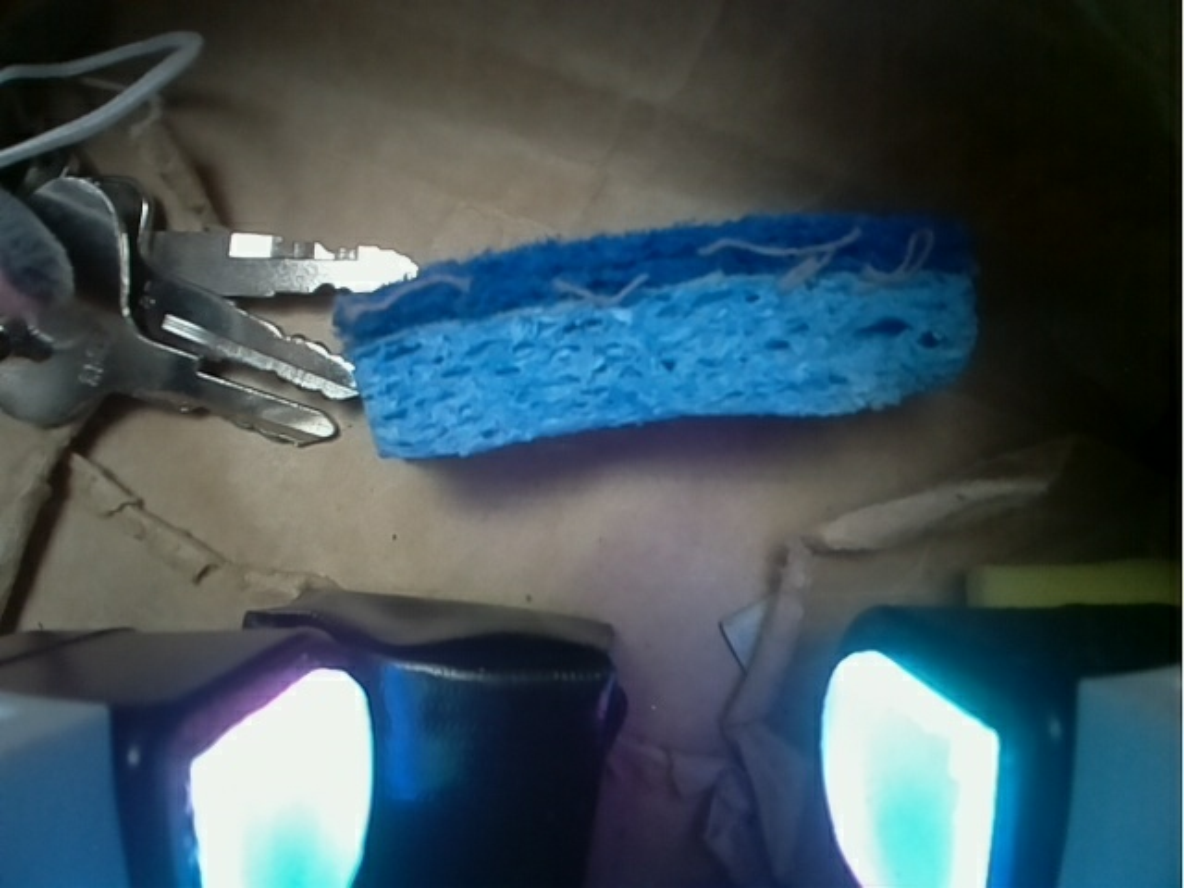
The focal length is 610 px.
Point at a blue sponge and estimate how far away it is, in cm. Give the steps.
Pixel: (774, 315)
Endpoints: (354, 363), (974, 296)
Apparent span = sqrt((974 - 354)^2 + (363 - 296)^2) = 624 px
Physical span: about 6.5 cm
Distance from the camera = focal length * physical span / apparent span = 610 * 6.5 / 624 = 6.4 cm
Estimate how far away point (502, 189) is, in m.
0.088
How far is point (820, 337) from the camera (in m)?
0.062
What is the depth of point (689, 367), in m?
0.061
